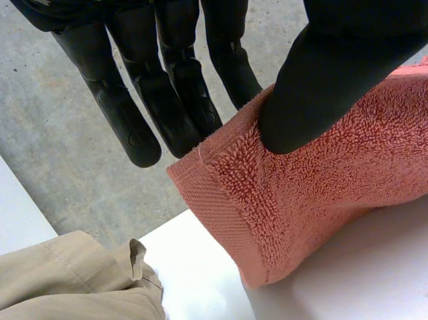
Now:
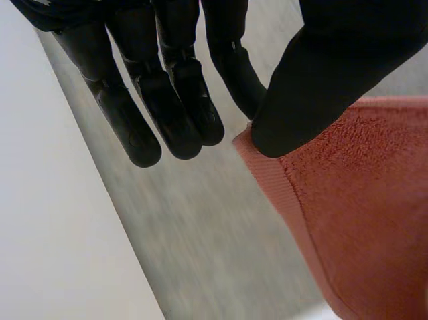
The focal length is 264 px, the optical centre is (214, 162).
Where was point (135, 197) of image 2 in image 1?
[12, 127]
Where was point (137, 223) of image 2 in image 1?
[18, 152]
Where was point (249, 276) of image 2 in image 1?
[130, 191]
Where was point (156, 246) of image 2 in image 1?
[40, 172]
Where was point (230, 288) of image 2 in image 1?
[113, 201]
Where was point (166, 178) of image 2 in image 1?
[43, 108]
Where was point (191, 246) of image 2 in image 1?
[76, 169]
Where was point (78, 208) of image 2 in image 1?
out of view
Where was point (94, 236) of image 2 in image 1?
out of view
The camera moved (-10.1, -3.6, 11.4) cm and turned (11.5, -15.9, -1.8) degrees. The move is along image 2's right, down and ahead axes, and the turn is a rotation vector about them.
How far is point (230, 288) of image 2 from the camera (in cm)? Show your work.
In image 1: (113, 201)
Lens distortion: small
Without the rotation = (113, 201) rotated by (-11.5, 15.9, 1.8) degrees = (186, 251)
Parallax in x = 186 − 230 = -44 px
Pixels from centre = 186 − 214 = -28 px
Depth = (focal length × move right − pixels from centre × move ahead) / parallax = (264 × (-10.1) − (-28) × 11.4) / (-44) = (-2666.4 − (-319.2)) / (-44) = -2347.2 / (-44) = 53.3 cm
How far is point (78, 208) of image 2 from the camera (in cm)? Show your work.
In image 1: out of view, so can't triangulate
Depth by eye ≈ 48.4 cm
